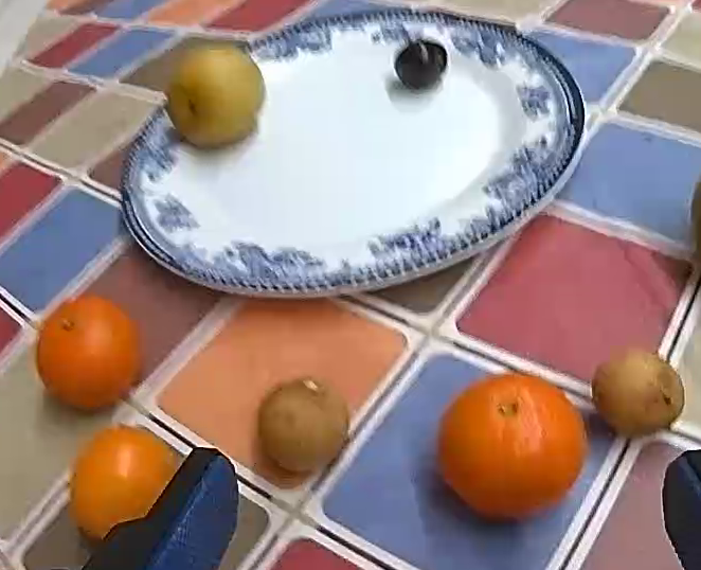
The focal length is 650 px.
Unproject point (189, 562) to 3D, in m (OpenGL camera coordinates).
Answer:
(-0.027, -0.044, -0.097)

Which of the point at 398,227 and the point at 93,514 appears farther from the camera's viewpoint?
the point at 398,227

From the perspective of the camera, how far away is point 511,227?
22.9 cm

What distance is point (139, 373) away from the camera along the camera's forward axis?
233mm

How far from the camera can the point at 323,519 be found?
0.601 ft

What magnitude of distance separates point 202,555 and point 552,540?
105 millimetres

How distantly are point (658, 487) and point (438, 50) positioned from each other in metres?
0.234

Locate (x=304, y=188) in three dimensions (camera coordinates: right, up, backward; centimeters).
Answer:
(-2.1, 4.2, -28.4)

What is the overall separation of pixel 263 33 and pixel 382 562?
34.9 cm

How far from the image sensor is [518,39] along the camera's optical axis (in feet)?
1.049

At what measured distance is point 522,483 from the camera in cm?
15.4

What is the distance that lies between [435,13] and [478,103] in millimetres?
88

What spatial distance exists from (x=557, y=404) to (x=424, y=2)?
32.6 centimetres

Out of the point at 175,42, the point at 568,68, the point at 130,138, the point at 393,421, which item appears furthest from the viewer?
the point at 175,42

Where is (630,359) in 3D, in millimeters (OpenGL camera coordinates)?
(79, -22, -172)

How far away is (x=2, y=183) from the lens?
35.0cm

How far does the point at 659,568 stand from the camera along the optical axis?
0.496ft

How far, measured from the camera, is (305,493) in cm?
19.0

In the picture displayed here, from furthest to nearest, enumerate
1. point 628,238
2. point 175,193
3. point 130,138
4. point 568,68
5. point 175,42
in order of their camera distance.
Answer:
1. point 175,42
2. point 130,138
3. point 568,68
4. point 175,193
5. point 628,238

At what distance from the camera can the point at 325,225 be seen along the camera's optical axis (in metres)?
0.263

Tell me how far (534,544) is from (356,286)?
10.4 cm

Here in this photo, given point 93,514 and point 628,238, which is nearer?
point 93,514

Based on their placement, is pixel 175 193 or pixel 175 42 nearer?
pixel 175 193
